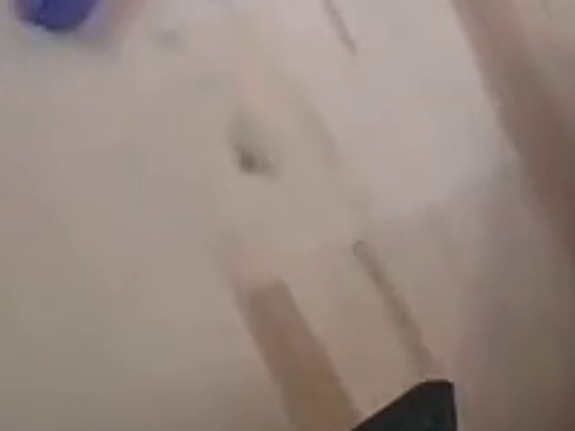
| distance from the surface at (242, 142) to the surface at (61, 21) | 27 mm. |
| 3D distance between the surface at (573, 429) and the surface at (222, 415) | 47 mm. |
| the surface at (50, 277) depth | 139 mm. |
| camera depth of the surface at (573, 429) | 118 mm. |
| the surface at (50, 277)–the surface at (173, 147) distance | 24 mm. |
